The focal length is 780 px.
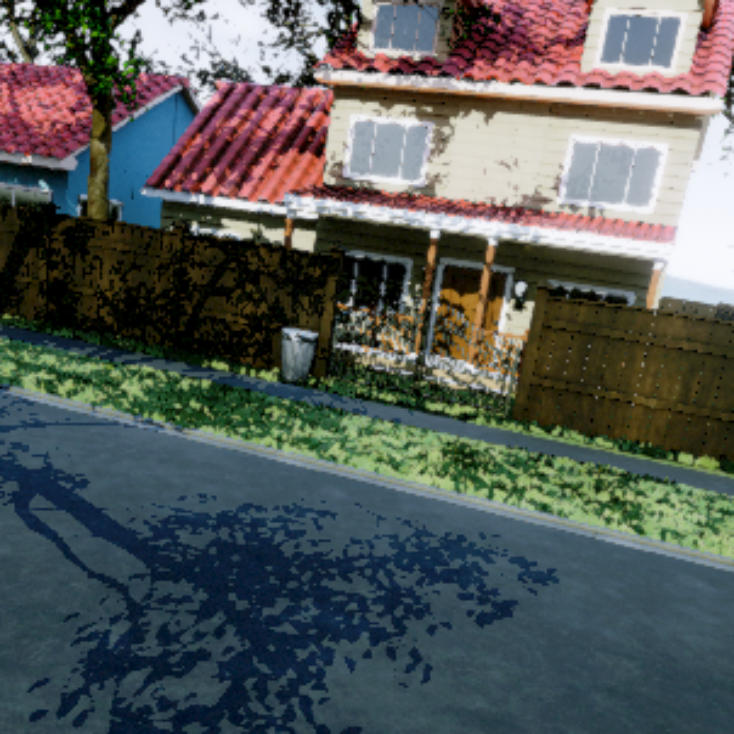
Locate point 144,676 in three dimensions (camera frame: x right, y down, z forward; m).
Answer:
(-1.42, 1.99, 4.77)

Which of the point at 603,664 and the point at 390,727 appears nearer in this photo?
the point at 390,727

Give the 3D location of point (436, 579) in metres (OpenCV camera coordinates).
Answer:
(0.64, 1.97, 6.96)

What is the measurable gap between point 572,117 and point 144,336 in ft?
33.2

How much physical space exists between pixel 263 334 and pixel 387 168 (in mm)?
5518

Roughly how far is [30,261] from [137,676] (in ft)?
47.6

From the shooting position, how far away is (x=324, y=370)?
49.6 ft

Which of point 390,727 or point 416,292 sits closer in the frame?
point 390,727

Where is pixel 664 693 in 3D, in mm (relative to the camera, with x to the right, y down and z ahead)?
(2182, 2407, 5478)

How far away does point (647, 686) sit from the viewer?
555cm

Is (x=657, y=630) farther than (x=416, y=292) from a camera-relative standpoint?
No

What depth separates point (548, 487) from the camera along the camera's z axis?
34.4 ft

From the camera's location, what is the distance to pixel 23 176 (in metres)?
22.8

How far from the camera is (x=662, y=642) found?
632 cm

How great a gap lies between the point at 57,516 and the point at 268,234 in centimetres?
1432

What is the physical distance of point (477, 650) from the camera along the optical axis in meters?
5.74

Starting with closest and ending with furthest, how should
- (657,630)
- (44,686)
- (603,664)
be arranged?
(44,686) → (603,664) → (657,630)

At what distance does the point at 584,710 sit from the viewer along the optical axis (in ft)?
16.7

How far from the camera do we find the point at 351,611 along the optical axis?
19.9 ft

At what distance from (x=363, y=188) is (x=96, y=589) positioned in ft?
46.7

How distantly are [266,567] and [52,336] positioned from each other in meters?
11.4

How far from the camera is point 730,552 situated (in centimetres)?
878

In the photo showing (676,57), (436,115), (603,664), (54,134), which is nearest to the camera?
(603,664)
